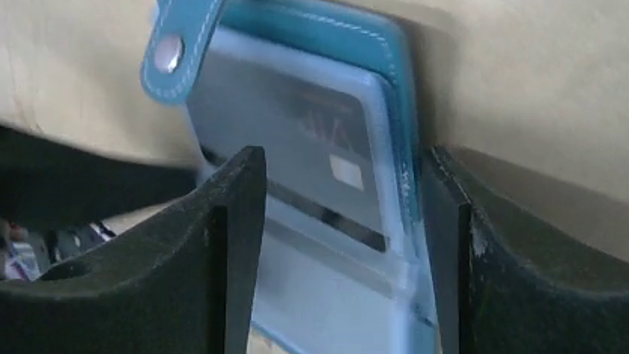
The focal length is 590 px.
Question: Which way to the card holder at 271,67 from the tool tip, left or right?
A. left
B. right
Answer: A.

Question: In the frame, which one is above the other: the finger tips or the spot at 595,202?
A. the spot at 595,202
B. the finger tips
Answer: B.

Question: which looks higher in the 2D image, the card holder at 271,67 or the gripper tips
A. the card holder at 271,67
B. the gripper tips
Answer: A.

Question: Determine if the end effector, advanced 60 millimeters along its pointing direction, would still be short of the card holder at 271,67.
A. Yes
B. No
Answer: B.

